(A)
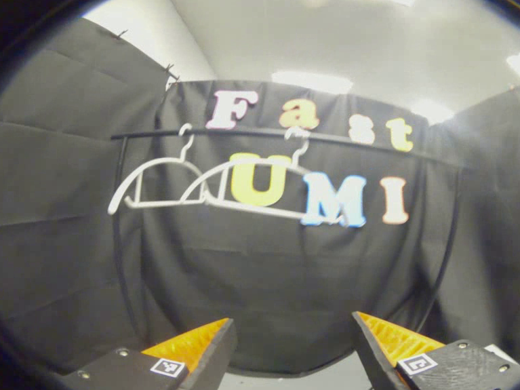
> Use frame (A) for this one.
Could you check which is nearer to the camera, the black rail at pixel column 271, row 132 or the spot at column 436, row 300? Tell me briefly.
The black rail at pixel column 271, row 132, I think.
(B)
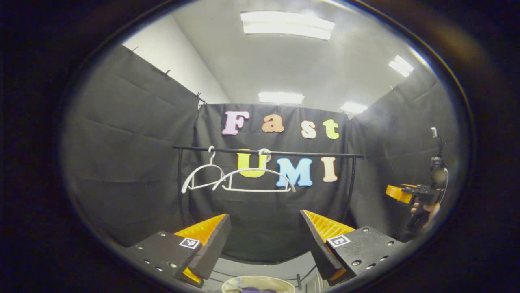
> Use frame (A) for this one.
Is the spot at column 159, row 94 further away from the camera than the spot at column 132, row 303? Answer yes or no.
Yes.
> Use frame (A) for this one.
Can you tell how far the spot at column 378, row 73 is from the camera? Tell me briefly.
About 2.37 m.
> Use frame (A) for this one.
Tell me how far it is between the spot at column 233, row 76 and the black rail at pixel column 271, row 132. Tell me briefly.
3.52 m or so.
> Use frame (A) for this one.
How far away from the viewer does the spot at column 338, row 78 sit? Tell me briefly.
2.81 m.
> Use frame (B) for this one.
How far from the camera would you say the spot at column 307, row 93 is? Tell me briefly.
Its depth is about 3.10 m.
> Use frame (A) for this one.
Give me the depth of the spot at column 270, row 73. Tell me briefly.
Close to 3.05 m.
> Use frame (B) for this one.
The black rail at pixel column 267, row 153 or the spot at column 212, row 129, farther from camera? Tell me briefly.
I think the spot at column 212, row 129.
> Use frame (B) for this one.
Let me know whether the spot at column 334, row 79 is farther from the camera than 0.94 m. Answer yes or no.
Yes.
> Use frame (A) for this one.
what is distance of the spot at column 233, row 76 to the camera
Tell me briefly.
Estimated at 3.18 m.
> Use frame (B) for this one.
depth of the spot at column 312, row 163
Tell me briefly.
The depth is 1.25 m.
